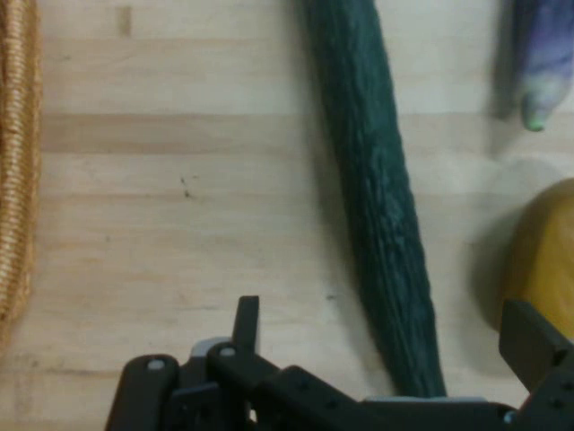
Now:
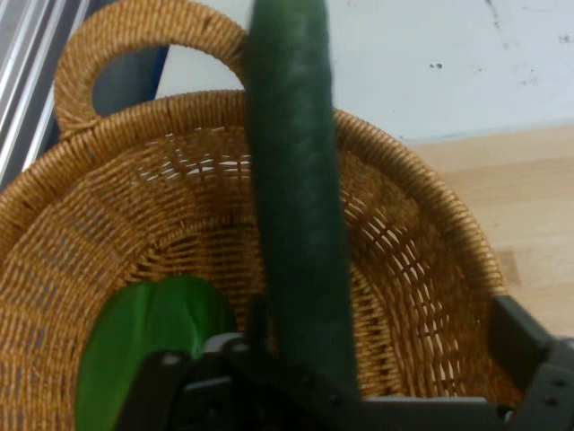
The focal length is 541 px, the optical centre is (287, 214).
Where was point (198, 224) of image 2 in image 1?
out of view
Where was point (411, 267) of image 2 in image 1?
out of view
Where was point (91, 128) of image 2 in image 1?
out of view
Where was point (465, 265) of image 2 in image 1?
out of view
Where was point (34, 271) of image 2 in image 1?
out of view
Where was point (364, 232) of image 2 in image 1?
out of view
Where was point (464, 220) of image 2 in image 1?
out of view
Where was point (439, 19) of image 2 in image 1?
out of view
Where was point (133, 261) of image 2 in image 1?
out of view
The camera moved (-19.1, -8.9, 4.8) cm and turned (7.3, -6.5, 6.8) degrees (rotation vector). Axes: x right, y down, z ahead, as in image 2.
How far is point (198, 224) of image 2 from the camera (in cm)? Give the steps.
Match in image 1: out of view, so can't triangulate
Estimated depth ≈ 32.3 cm
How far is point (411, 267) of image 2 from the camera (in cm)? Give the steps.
Match in image 1: out of view, so can't triangulate
Estimated depth ≈ 27.1 cm
